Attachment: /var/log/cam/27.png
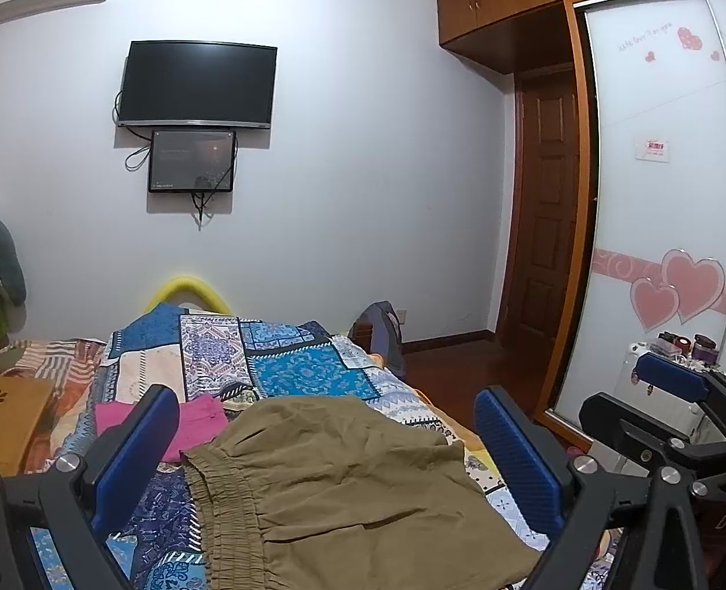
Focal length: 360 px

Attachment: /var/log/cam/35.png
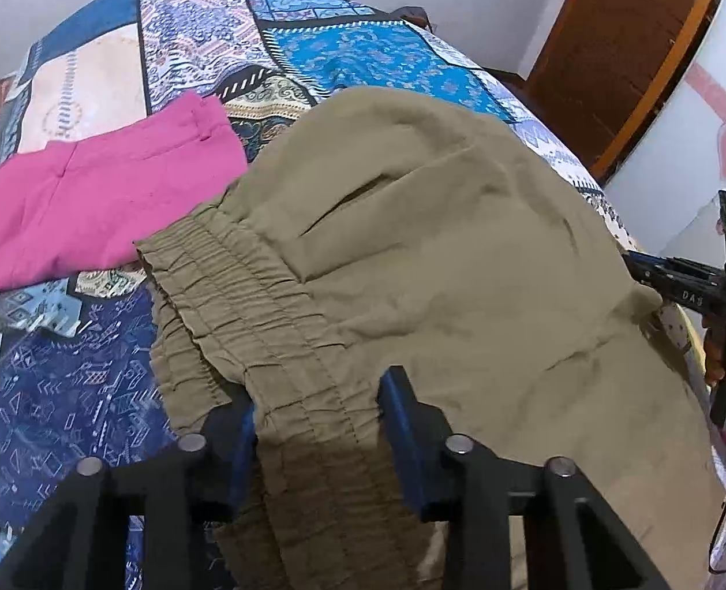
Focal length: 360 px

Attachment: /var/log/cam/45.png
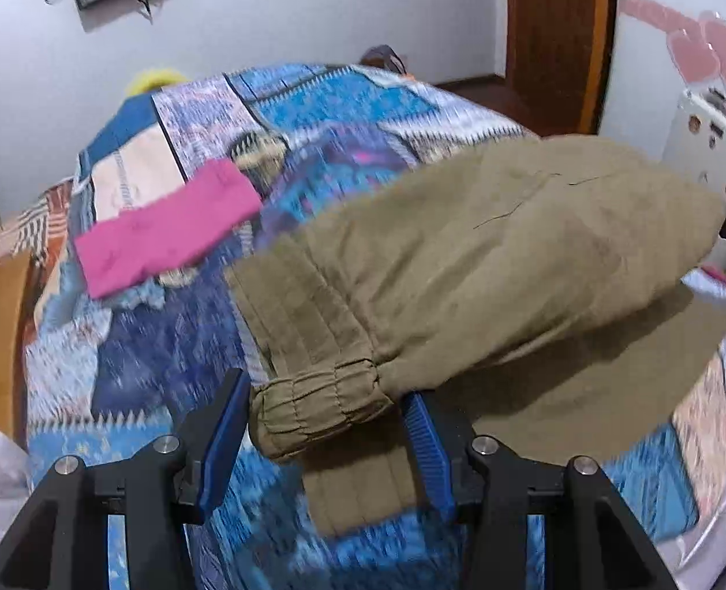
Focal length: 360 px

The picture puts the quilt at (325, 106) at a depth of 52 cm.
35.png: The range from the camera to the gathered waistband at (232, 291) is 13 cm.
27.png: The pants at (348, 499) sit 38 cm from the camera.
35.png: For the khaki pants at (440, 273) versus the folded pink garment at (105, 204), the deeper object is the folded pink garment.
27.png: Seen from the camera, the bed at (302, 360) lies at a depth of 85 cm.
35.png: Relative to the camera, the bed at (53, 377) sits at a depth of 15 cm.
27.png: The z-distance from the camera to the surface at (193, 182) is 137 cm.
